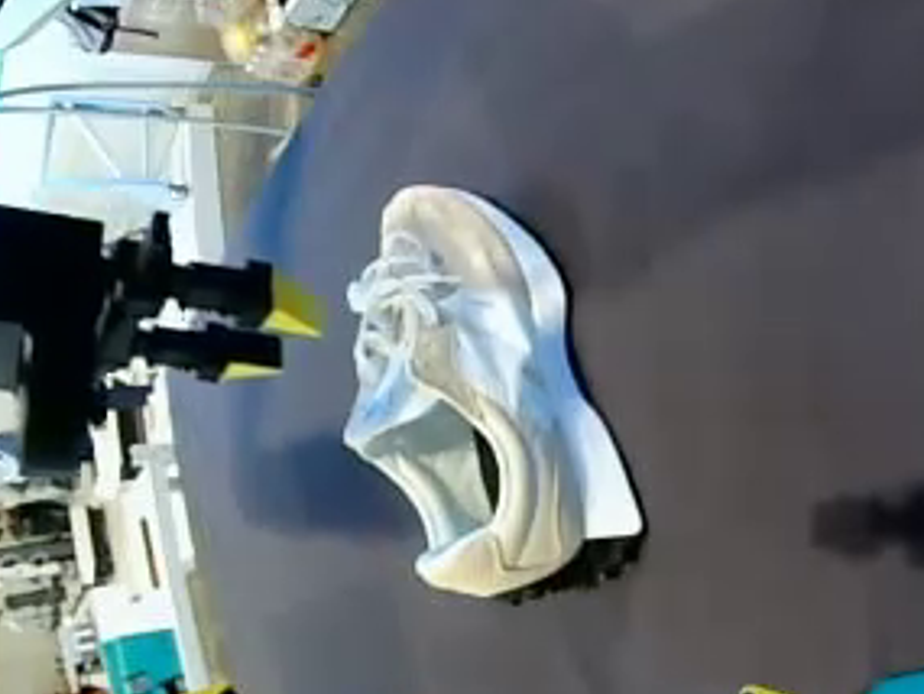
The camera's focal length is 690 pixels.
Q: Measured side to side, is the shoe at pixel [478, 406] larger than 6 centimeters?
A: Yes.
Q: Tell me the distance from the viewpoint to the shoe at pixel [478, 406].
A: 35.6 centimeters.
